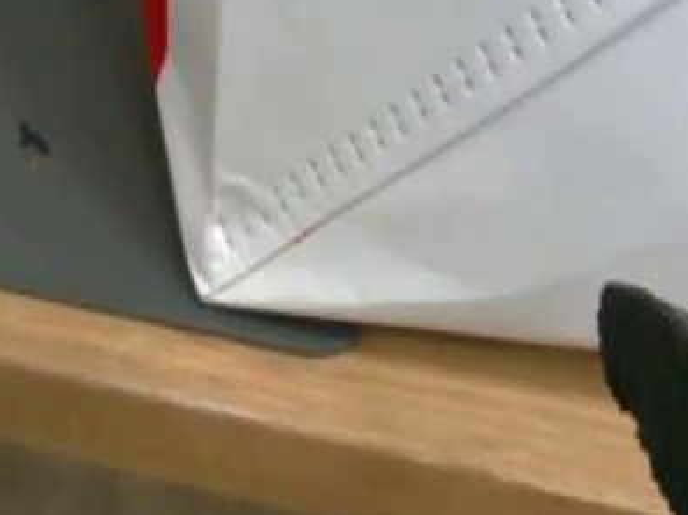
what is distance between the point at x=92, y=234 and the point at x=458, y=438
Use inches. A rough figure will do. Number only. 4
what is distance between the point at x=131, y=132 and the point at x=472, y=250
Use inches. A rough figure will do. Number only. 4
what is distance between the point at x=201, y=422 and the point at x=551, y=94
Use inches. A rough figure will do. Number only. 4
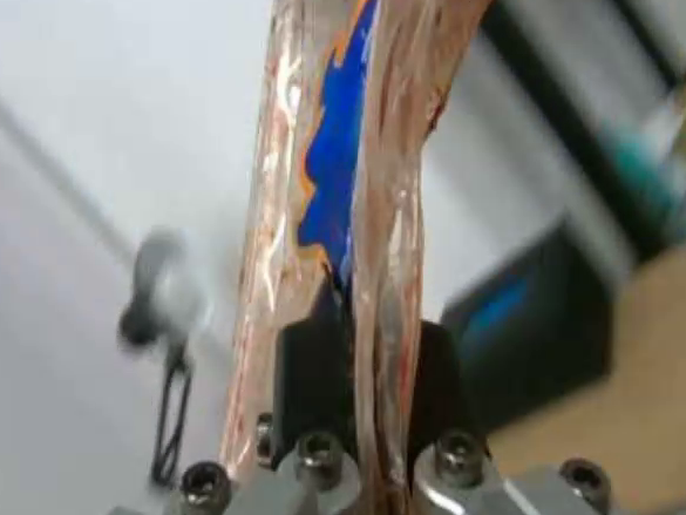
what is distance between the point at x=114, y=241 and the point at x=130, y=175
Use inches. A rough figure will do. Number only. 5
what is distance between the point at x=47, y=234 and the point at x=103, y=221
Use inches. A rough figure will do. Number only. 5
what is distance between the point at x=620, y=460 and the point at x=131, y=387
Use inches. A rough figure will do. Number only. 36
